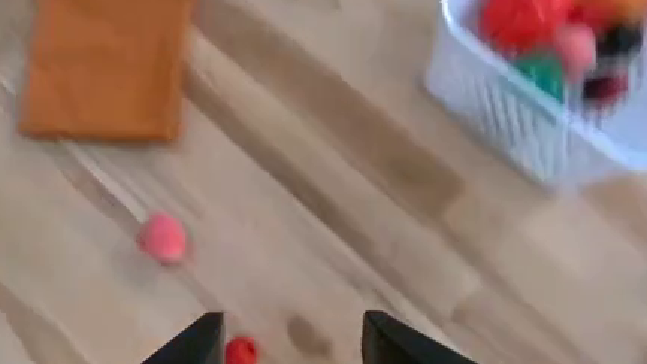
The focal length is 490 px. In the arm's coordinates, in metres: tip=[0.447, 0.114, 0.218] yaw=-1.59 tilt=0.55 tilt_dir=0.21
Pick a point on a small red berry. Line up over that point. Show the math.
Small red berry: pixel (241, 354)
Spot straight below the gripper: (316, 333)
Offset right in the image ≈ -0.048 m
Offset up in the image ≈ -0.014 m
Image right, in the arm's axes = (cos(yaw), sin(yaw)) = (cos(-1.59), sin(-1.59)) = (-0.019, -1.000)
Image up, in the arm's axes = (-sin(yaw), cos(yaw)) = (1.000, -0.019)
Move = offset right × image right + offset up × image up = -0.048 × (-0.019, -1.000) + (-0.014) × (1.000, -0.019) = (-0.013, 0.048) m
Target = tip + move = (0.447, 0.114) + (-0.013, 0.048) = (0.434, 0.162) m
Distance to move = √((-0.013)² + 0.048²) = 0.050 m
Lined up before the move (within 0.02 m)? 0.050 ≥ 0.02, so no
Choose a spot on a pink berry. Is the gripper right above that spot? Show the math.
Pink berry: pixel (165, 236)
Spot straight below the gripper: (316, 333)
Offset right in the image ≈ -0.097 m
Offset up in the image ≈ 0.061 m
Image right, in the arm's axes = (cos(yaw), sin(yaw)) = (cos(-1.59), sin(-1.59)) = (-0.019, -1.000)
Image up, in the arm's axes = (-sin(yaw), cos(yaw)) = (1.000, -0.019)
Move = offset right × image right + offset up × image up = -0.097 × (-0.019, -1.000) + 0.061 × (1.000, -0.019) = (0.063, 0.096) m
Target = tip + move = (0.447, 0.114) + (0.063, 0.096) = (0.510, 0.210) m
Distance to move = √(0.063² + 0.096²) = 0.115 m
Lined up (within 0.02 m)? 0.115 ≥ 0.02, so no
